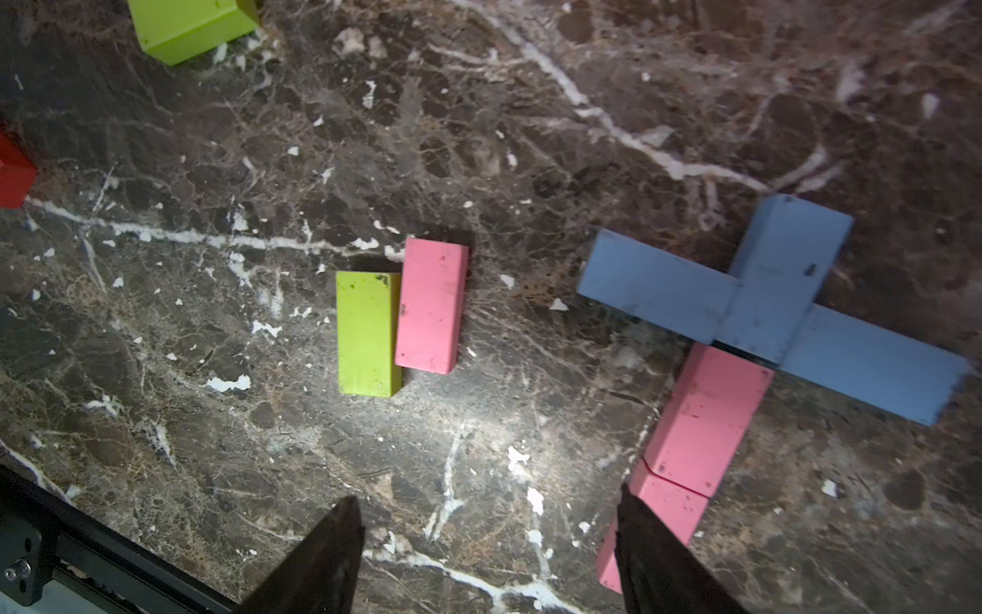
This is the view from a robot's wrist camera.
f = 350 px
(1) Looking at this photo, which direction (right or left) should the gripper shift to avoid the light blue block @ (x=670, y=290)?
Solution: left
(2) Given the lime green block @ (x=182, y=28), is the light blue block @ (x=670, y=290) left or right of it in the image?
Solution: right
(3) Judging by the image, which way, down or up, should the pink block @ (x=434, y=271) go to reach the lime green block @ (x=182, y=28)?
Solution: up
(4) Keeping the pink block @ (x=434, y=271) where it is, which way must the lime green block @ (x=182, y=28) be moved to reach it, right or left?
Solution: right
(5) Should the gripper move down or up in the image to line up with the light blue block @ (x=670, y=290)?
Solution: up
